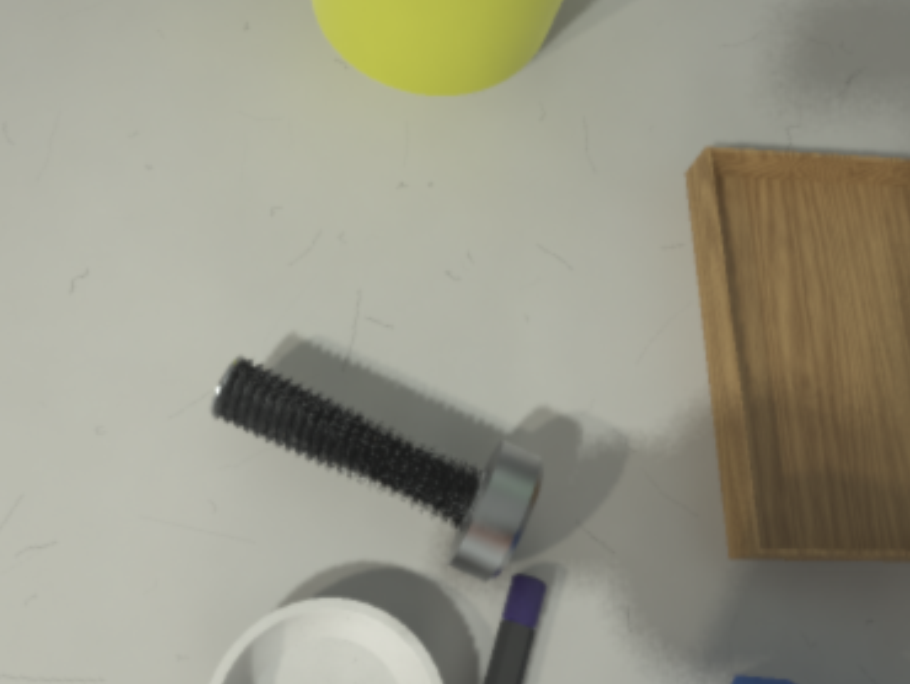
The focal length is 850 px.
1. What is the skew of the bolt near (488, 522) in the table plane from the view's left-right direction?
23 degrees.
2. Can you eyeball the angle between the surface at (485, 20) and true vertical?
4 degrees.
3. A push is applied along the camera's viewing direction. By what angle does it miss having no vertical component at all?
69 degrees.
